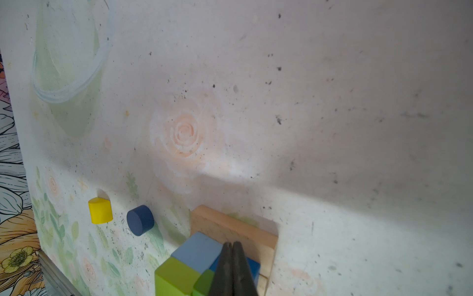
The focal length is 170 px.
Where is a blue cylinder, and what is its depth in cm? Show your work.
Pixel: (140, 219)
Edges: (128, 226), (152, 214)
Apparent size = sqrt((152 - 128)^2 + (226 - 214)^2) = 27 px
Real size: about 3.0 cm
Distance from the camera = focal length * real size / apparent size = 170 * 3.0 / 27 = 18.9 cm
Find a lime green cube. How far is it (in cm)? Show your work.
Pixel: (176, 278)
Edges: (154, 276), (199, 276)
Apparent size = 199 - 154 = 45 px
Real size: about 2.9 cm
Distance from the camera = focal length * real size / apparent size = 170 * 2.9 / 45 = 11.0 cm
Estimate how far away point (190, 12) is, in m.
0.132
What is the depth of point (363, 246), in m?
0.103
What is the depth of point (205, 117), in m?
0.142
